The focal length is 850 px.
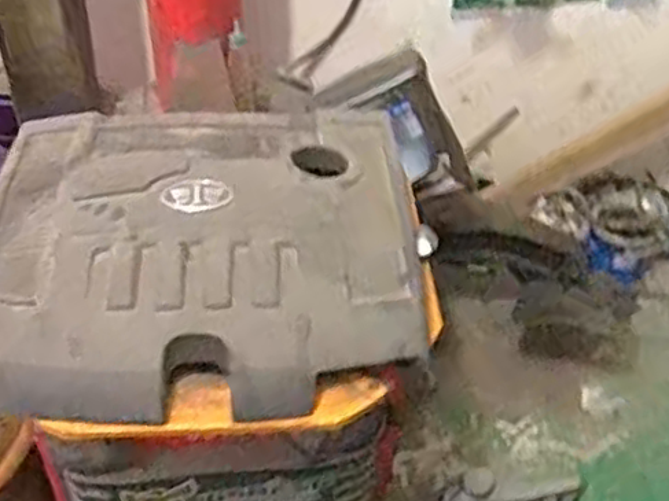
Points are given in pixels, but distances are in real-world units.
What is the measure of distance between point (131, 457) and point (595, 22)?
4.560 feet

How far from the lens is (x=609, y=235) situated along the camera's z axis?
203.4 cm

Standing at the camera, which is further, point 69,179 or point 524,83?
point 524,83

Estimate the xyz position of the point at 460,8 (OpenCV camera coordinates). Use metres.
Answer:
(0.272, -0.519, 1.888)

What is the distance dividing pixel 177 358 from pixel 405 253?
0.308m

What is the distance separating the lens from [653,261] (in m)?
2.000

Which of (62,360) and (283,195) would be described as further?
(283,195)

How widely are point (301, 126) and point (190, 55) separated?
0.388m

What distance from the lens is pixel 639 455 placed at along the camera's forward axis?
5.676ft

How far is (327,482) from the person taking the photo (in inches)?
45.81

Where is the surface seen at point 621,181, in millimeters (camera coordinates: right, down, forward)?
(696, -164, 2102)

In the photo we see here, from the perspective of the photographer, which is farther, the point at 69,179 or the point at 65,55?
the point at 65,55

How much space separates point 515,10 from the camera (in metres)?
1.891

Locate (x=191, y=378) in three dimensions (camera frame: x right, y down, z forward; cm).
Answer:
(-15.3, 13.7, 89.8)

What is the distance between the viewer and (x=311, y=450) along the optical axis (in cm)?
111.2

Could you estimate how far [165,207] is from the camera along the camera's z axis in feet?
3.296

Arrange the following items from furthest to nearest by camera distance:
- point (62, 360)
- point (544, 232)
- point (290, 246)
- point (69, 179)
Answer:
1. point (544, 232)
2. point (69, 179)
3. point (290, 246)
4. point (62, 360)

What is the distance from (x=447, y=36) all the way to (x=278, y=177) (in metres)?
1.001

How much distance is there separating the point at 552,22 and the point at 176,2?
0.865 meters

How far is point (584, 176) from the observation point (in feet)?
6.755

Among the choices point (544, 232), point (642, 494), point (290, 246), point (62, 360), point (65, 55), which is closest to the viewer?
point (62, 360)

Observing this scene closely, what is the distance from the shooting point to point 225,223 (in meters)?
0.988

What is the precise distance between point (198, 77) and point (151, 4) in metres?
0.141
